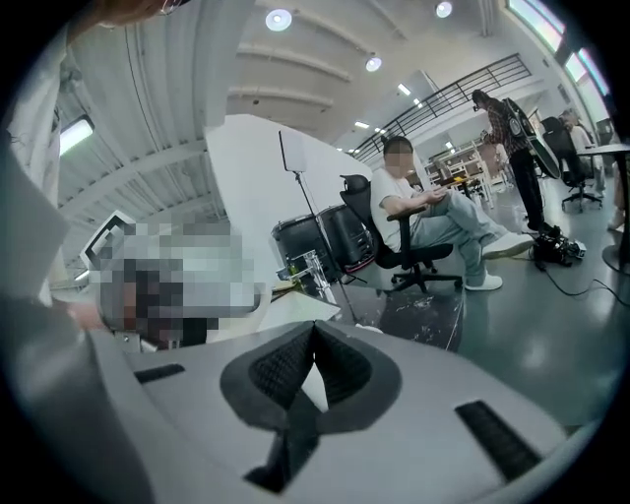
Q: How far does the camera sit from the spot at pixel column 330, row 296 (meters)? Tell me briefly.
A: The camera is 0.549m from the spot at pixel column 330, row 296.
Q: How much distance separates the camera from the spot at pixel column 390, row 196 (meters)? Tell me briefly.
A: Roughly 0.776m.
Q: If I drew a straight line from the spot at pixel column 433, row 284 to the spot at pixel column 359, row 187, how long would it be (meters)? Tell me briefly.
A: Around 1.054m, point to point.
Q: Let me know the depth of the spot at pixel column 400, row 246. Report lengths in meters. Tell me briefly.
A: Somewhere near 0.924m.
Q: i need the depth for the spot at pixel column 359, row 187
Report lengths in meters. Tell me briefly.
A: It's about 1.173m away.
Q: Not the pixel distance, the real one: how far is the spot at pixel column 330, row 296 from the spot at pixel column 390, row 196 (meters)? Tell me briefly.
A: Around 0.655m.
